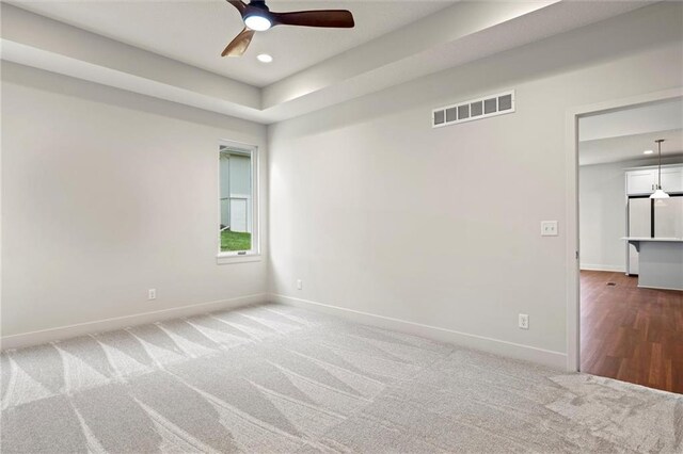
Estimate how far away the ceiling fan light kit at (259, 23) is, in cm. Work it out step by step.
Edge pixels: (244, 22), (272, 24)
True size ≈ 19.2 cm
Apparent size = √((272 - 244)² + (24 - 22)²) = 28 px
Focal length ≈ 350 px
Distance = focal length · true size / apparent size = 350 · 19.2 / 28 = 240.0 cm
